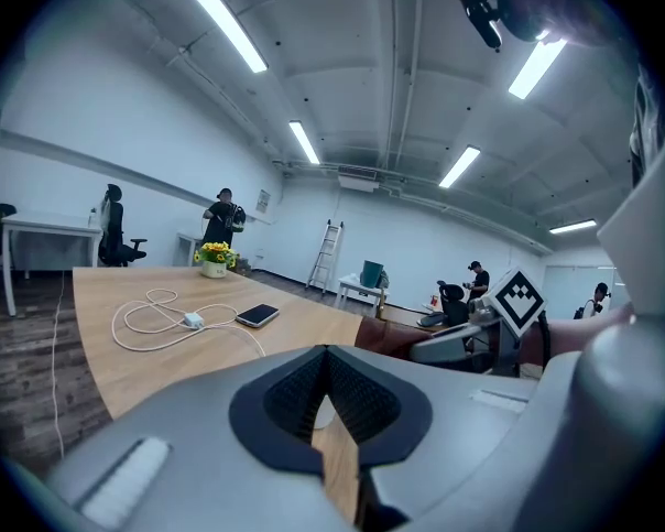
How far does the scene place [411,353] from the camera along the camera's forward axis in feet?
0.657

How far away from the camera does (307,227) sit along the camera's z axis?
4357 millimetres

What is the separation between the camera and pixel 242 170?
2971 mm

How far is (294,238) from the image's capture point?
4.407m

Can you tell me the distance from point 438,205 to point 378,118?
2303 millimetres

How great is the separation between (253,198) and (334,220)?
2.072m

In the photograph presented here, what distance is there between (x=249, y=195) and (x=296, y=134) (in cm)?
183.0

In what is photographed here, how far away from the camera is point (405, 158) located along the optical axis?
3201mm

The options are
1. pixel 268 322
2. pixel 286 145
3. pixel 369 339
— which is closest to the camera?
pixel 369 339

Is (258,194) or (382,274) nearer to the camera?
(382,274)

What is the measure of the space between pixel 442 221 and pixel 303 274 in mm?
3805

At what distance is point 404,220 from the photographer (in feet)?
12.799

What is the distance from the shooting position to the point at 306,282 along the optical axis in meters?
4.253

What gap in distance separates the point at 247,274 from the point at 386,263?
335.2 cm

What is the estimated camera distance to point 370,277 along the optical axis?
5.904ft

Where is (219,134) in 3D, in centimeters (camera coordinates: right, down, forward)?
(-197.3, -233.7, 212.6)

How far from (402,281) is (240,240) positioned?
12.983 feet

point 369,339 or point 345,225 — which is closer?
point 369,339

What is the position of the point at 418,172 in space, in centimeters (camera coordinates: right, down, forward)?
(209.8, -225.2, 347.8)

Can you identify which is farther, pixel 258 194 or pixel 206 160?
pixel 258 194

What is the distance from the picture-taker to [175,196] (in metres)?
1.860

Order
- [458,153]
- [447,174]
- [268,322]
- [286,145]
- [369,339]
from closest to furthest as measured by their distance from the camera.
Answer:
1. [369,339]
2. [268,322]
3. [447,174]
4. [458,153]
5. [286,145]

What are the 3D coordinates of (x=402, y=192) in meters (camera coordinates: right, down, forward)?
(1.656, -1.737, 3.599)
